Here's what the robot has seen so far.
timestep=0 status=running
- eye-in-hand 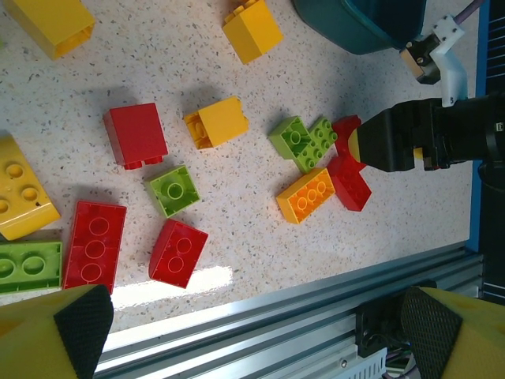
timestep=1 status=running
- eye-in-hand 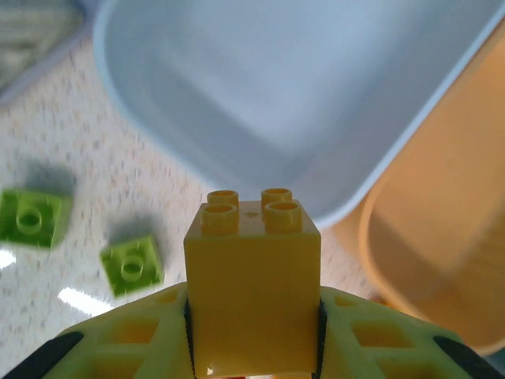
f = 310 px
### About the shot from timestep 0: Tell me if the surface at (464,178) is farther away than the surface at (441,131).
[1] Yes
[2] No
1

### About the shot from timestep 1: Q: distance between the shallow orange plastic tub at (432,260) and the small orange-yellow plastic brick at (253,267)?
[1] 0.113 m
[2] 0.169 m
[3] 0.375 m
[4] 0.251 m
4

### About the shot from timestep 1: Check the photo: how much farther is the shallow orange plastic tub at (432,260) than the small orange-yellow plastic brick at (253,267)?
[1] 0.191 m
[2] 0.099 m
1

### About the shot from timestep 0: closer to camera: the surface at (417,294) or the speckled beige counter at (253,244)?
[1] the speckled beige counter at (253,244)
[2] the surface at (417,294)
2

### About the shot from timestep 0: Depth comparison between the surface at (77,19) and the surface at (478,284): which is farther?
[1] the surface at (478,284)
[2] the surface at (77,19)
1

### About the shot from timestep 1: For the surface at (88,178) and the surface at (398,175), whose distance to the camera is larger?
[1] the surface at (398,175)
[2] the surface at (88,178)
1

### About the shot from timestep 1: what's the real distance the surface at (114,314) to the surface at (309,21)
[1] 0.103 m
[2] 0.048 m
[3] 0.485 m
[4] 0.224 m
4

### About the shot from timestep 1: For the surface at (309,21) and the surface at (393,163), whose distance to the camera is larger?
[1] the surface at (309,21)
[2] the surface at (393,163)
1

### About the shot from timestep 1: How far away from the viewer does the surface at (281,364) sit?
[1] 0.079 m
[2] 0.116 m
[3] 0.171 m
1

